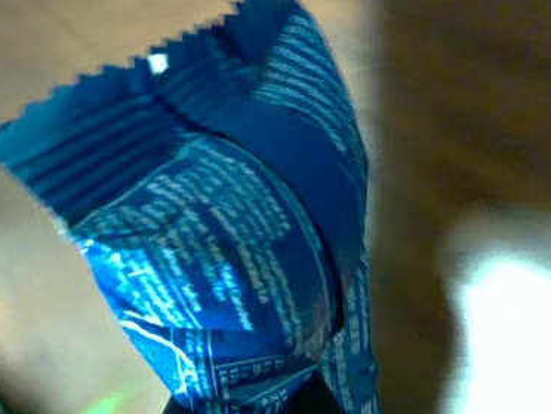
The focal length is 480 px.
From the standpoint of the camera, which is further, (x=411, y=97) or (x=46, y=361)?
(x=46, y=361)

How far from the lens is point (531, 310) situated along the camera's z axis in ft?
0.324

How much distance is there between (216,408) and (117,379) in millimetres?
215

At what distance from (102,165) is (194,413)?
0.035m

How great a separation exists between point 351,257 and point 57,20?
0.147 metres

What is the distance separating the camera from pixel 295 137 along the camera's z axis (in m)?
0.066

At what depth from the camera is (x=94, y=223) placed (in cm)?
5.4

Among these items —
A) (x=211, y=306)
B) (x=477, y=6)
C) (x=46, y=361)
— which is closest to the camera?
(x=211, y=306)

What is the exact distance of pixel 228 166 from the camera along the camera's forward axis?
0.060 meters

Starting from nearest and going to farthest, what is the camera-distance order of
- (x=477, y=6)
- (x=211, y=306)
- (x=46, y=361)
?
(x=211, y=306), (x=477, y=6), (x=46, y=361)

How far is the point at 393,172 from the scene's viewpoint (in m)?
0.106

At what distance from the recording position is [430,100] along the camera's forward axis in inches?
3.74

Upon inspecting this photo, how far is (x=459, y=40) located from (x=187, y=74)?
0.171 ft

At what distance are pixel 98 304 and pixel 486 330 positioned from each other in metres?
0.182

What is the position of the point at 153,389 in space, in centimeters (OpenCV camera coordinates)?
(-5.9, 8.7, 22.7)

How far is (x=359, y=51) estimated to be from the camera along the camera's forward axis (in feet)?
0.326

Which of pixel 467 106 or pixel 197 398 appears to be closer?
pixel 197 398

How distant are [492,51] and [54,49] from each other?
0.487 ft

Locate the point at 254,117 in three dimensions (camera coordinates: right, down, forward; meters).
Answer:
(-0.003, -0.012, 0.064)

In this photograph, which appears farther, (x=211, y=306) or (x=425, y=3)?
(x=425, y=3)

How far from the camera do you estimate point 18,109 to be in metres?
0.206

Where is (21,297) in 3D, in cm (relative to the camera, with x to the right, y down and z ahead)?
(-16.9, 6.0, 30.7)

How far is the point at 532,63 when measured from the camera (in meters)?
0.082
